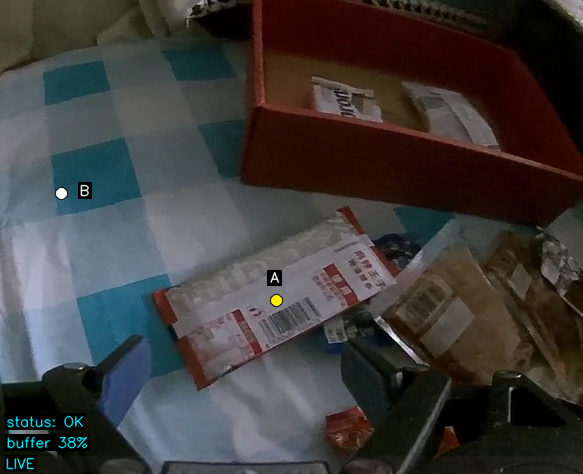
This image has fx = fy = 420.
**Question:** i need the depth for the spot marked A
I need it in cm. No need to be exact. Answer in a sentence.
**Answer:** From the viewpoint of this photo, the spot marked A is 23 centimetres away.

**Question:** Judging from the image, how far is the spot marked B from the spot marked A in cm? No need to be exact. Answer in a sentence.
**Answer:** The distance separating the spot marked B and the spot marked A is roughly 15 centimetres.

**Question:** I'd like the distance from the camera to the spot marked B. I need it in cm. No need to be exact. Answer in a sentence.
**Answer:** Relative to the camera, the spot marked B sits at a depth of 24 centimetres.

